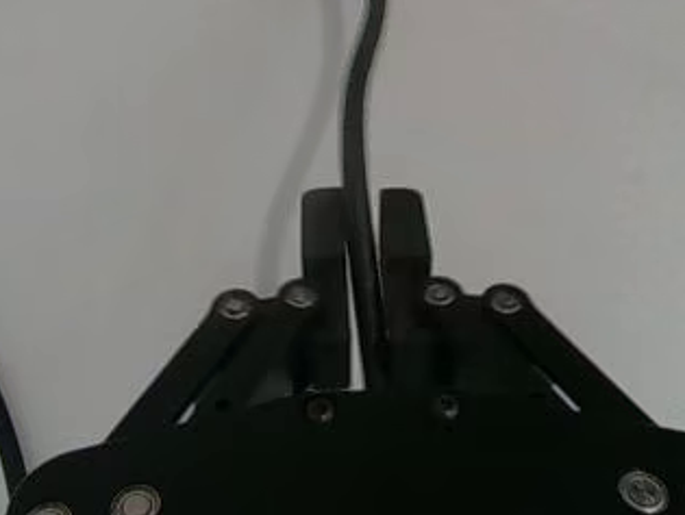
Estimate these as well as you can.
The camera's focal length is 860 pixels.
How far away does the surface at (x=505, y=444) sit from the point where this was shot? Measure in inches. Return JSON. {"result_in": 4.4}
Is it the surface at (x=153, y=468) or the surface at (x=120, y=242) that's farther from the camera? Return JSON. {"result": "surface at (x=120, y=242)"}
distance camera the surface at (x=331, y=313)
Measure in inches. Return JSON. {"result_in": 6.1}
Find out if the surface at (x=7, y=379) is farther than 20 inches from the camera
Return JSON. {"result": false}
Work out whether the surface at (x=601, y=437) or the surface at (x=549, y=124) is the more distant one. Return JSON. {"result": "surface at (x=549, y=124)"}
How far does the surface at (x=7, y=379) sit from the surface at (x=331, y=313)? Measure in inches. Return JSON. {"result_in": 3.8}
